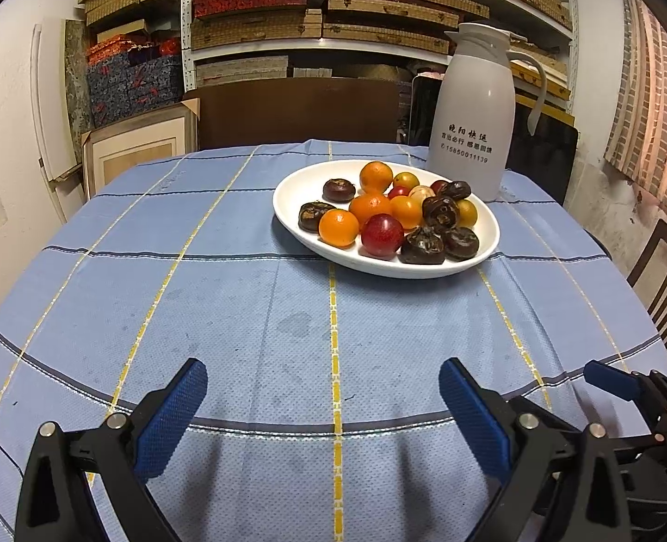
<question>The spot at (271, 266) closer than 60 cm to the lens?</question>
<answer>Yes.</answer>
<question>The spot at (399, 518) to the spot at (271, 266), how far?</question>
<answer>22.7 cm or so.</answer>
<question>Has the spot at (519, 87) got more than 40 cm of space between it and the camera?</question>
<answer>Yes.</answer>
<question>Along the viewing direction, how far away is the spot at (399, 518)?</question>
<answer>The camera is 10.6 cm from the spot at (399, 518).</answer>
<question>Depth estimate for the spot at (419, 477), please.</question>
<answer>The spot at (419, 477) sits about 12.5 cm away.</answer>
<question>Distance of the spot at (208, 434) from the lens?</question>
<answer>Its depth is about 13.8 cm.</answer>
